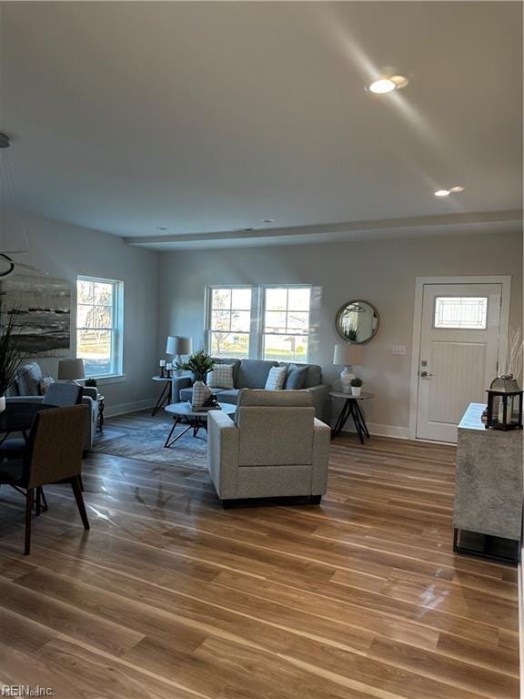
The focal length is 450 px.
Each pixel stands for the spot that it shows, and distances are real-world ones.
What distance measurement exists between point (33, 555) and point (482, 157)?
4.09m

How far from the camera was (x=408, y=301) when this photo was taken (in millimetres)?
5977

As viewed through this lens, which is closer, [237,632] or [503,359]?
[237,632]

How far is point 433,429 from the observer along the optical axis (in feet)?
19.4

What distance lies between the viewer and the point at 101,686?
1799 mm

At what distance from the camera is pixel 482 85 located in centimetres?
233

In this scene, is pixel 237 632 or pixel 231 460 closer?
pixel 237 632

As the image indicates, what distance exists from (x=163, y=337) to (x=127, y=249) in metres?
1.61

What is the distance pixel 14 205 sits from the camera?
5.14 meters

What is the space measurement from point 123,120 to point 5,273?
5.47ft

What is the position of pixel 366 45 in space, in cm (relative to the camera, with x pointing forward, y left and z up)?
(204, -47, 138)

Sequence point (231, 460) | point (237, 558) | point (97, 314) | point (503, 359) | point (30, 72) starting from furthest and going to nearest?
1. point (97, 314)
2. point (503, 359)
3. point (231, 460)
4. point (237, 558)
5. point (30, 72)

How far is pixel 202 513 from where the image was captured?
11.4 ft

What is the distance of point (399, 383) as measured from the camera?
6059mm

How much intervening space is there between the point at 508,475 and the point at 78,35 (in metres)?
3.35

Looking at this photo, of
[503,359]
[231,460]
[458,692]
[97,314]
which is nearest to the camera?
[458,692]

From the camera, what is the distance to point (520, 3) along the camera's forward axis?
174cm

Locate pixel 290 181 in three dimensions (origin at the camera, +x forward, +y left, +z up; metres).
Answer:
(3.98, -0.25, 1.49)

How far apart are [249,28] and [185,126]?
1100mm

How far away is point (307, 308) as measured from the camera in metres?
6.67

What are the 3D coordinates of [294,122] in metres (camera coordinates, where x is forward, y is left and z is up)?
(2.83, -0.20, 1.43)

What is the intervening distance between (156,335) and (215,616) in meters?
6.07

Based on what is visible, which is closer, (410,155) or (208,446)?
(410,155)
